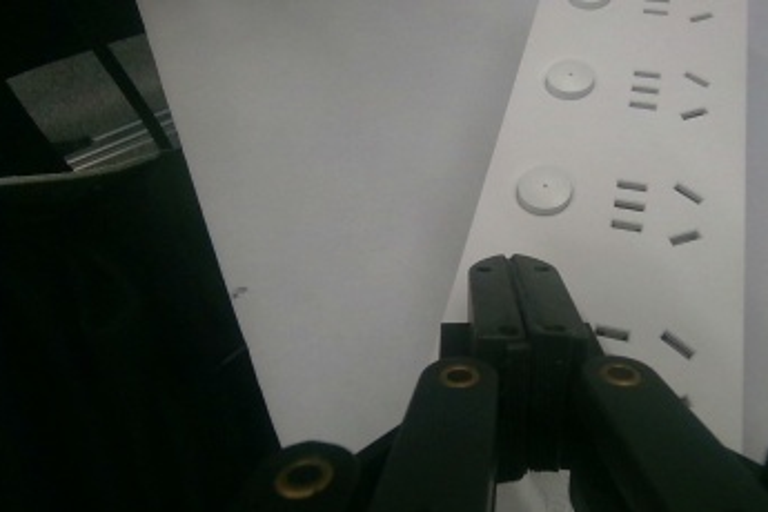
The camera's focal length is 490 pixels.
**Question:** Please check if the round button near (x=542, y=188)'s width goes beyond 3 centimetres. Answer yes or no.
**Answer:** no

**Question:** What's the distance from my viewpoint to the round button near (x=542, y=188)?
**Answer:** roughly 12.8 centimetres

